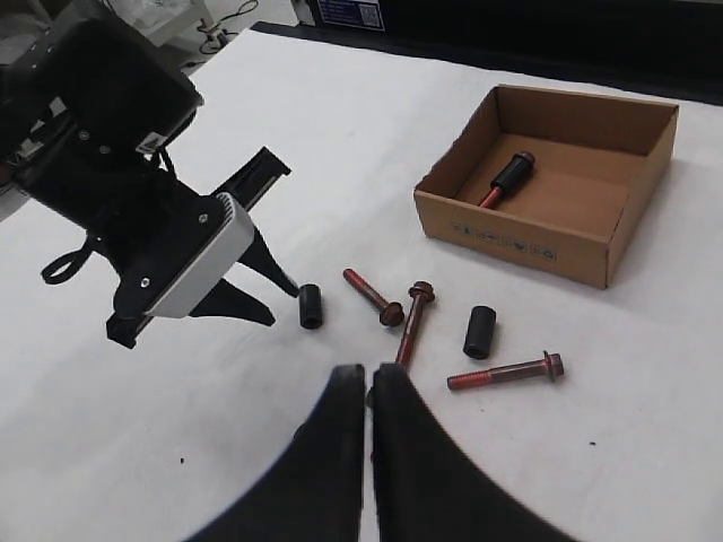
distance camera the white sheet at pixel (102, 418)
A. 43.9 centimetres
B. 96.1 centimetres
A.
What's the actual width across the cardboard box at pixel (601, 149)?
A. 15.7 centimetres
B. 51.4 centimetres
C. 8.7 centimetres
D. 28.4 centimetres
A.
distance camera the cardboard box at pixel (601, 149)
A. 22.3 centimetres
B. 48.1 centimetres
B.
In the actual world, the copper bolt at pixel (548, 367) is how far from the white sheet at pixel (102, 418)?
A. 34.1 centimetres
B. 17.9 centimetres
A.
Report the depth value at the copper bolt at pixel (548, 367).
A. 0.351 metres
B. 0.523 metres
A.
